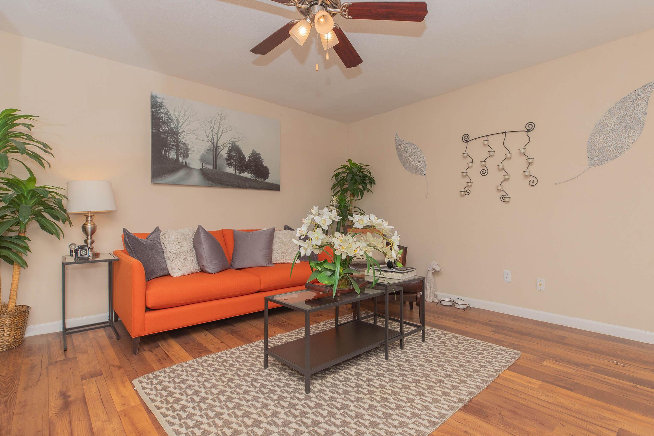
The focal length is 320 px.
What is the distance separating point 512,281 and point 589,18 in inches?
96.6

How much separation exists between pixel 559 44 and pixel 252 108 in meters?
3.39

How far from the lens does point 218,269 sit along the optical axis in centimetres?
312

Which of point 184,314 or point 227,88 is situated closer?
point 184,314

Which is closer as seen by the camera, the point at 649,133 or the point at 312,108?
the point at 649,133

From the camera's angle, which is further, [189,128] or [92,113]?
[189,128]

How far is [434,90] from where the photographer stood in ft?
13.0

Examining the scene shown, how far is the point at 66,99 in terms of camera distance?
297cm

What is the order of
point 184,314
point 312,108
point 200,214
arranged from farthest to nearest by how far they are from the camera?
point 312,108 → point 200,214 → point 184,314

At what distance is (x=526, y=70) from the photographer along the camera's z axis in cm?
337

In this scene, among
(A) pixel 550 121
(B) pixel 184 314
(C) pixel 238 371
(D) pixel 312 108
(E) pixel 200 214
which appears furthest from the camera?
(D) pixel 312 108

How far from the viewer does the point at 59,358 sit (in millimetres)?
2328

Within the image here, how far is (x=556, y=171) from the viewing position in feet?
10.4

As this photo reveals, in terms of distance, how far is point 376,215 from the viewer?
495 cm

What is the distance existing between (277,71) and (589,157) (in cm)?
318

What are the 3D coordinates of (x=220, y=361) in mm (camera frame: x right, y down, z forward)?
(-755, 1015, 2248)

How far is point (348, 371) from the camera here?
2.12 meters

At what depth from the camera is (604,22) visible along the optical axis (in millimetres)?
2557

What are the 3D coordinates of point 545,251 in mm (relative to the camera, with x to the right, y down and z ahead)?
(2221, 345, 3227)

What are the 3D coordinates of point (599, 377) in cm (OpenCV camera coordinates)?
(177, 103, 206)

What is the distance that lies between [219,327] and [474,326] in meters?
2.43

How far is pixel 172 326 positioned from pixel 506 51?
3.88m

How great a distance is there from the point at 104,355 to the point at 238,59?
9.32 feet
